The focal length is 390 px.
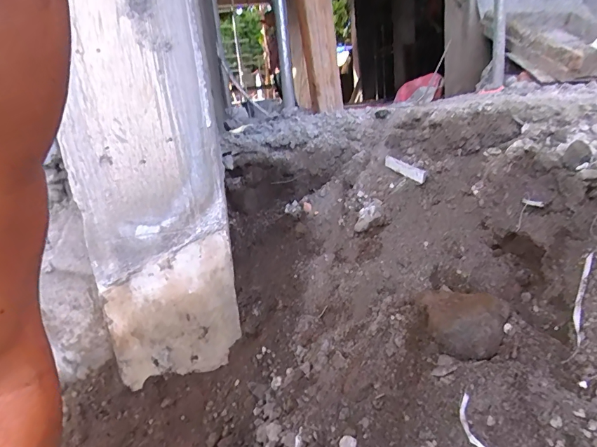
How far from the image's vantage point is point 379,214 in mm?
1111

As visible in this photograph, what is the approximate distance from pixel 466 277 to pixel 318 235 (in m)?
0.447

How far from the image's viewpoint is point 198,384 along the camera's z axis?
1158 millimetres

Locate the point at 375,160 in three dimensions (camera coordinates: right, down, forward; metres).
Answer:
(0.250, -0.202, 1.264)

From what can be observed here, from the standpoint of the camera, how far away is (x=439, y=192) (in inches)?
43.34

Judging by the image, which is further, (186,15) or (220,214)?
(220,214)

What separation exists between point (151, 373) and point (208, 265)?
14.56 inches

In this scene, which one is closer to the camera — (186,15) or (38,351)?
(38,351)

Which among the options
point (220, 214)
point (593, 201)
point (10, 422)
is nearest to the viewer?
point (10, 422)

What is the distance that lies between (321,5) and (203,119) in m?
0.704

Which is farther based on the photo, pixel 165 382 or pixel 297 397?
pixel 165 382

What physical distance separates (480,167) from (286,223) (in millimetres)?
579

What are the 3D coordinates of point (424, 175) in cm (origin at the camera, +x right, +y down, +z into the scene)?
(35.9, -13.6, 110.8)

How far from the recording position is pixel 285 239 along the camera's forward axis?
47.75 inches

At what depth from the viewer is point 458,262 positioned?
1.006 m

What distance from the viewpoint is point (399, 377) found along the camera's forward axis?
0.815 m

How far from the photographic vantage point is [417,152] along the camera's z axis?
46.57 inches

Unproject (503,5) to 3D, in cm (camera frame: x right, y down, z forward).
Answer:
(84.3, -89.9, 159.5)

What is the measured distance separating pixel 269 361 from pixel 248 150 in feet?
2.128

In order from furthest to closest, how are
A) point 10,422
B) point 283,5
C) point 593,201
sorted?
1. point 283,5
2. point 593,201
3. point 10,422

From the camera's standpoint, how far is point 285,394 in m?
1.006

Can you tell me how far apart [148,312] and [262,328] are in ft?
1.043

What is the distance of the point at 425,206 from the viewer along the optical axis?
3.650ft
